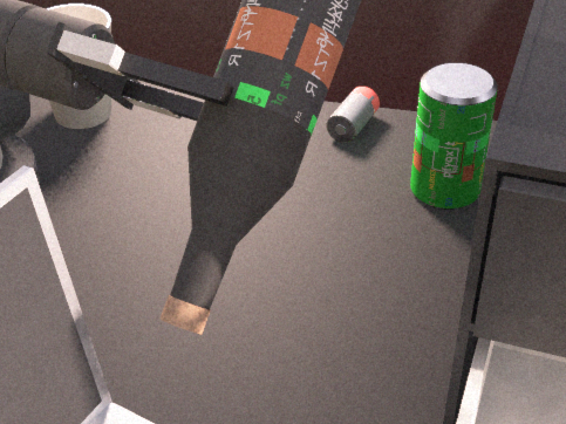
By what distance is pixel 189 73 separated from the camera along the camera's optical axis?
0.584m

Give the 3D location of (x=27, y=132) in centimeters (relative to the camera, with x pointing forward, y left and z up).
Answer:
(96.9, 27.2, 8.4)

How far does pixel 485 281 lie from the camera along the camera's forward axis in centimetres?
52.7

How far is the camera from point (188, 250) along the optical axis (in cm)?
60.4

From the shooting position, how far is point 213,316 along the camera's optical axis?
75.5 cm

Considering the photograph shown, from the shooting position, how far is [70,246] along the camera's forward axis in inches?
32.53

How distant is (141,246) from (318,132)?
24.2 centimetres

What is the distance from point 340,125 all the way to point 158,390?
35.9 cm

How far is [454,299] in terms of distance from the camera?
76.8cm

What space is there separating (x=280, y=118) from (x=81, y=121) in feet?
1.428

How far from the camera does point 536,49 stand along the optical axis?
577mm

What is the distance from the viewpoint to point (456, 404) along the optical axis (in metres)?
0.618

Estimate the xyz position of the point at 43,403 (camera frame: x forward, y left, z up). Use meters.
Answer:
(0.607, 0.161, -0.129)

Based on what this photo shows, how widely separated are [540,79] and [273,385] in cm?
30.4

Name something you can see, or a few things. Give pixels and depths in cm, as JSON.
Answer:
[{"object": "bottle", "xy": [263, 110], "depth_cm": 58.4}, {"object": "battery", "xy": [353, 115], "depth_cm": 92.9}, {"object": "can", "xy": [452, 135], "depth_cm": 80.1}]
